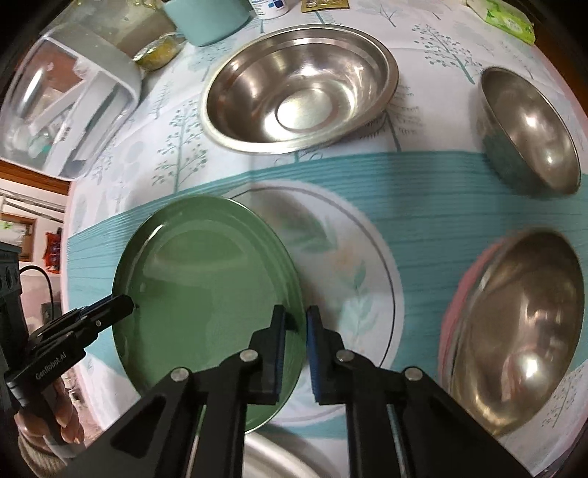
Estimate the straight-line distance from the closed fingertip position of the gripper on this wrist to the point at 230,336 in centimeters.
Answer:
5.0

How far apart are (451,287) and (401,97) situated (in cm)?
16.0

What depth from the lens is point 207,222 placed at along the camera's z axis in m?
0.15

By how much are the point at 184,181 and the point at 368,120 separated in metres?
0.18

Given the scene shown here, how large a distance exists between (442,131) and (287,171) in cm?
13.4

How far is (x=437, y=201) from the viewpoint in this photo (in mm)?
134

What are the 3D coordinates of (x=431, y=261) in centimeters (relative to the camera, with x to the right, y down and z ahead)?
(9.3, 0.6, 13.3)

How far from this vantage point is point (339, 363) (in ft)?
0.24

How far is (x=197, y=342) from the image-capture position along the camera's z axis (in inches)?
5.75

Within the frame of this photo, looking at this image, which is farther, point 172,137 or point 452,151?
point 172,137

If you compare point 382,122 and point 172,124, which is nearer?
point 382,122

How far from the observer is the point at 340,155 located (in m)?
0.15

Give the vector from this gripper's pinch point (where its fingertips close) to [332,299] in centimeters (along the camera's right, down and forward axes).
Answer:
(2.5, -0.5, 2.1)

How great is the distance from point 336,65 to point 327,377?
0.750 ft

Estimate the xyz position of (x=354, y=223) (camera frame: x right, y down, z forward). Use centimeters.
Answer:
(4.1, -2.0, 15.0)

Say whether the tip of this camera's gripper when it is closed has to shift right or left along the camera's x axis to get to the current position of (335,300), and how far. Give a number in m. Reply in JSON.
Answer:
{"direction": "right", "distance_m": 0.027}

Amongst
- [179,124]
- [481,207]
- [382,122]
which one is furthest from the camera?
[179,124]

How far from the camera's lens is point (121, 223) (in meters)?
0.23

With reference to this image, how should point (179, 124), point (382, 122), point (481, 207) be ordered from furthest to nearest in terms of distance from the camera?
point (179, 124), point (382, 122), point (481, 207)

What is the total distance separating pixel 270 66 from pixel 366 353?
25.0 cm

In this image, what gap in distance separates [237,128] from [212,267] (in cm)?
10.8

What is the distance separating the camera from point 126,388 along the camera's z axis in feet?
0.70

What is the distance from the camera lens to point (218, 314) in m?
0.14

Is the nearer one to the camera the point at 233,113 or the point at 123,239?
the point at 233,113

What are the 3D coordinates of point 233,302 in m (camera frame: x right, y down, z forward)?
(-0.041, 0.033, 0.143)

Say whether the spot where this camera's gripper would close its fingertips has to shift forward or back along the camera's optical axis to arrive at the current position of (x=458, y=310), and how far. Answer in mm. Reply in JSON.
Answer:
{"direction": "back", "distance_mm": 51}

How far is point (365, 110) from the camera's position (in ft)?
0.35
